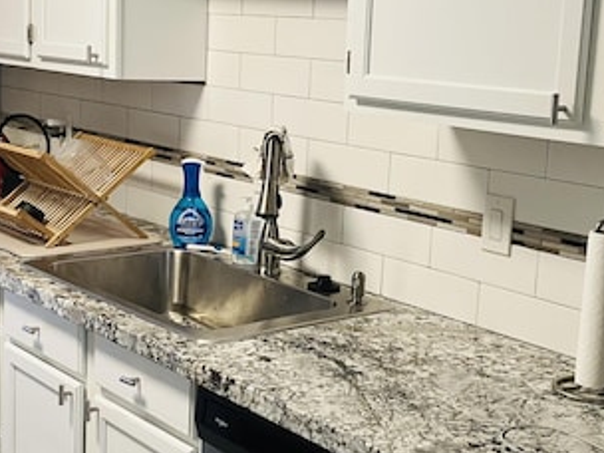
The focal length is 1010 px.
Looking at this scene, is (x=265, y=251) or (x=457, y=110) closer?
(x=457, y=110)

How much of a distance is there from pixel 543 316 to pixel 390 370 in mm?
394

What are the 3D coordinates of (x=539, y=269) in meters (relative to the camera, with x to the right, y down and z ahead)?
(0.50, 0.09, 2.12)

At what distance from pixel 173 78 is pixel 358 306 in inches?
39.1

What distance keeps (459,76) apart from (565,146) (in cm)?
36

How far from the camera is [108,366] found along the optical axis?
2.26 meters

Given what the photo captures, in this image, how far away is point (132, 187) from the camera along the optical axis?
3379mm

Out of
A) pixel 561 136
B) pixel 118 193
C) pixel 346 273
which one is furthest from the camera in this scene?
pixel 118 193

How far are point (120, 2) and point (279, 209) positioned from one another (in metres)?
0.73

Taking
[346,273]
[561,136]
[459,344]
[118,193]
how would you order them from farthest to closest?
[118,193] > [346,273] > [459,344] > [561,136]

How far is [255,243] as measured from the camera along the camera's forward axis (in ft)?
8.84

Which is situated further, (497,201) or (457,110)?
(497,201)

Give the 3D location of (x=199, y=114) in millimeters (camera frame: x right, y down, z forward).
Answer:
(-306, -337, 3045)

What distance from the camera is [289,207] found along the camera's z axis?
276 cm

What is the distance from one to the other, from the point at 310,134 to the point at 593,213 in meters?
0.89

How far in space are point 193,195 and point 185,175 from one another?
6 cm

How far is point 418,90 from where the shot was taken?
1.89 meters

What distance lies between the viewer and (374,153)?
2503mm

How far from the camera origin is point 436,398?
1783 millimetres

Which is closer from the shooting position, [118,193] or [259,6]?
[259,6]

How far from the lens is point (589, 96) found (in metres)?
1.63

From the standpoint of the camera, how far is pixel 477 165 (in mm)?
2245

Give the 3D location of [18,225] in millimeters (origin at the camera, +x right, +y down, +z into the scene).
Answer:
(-823, -3, 2968)
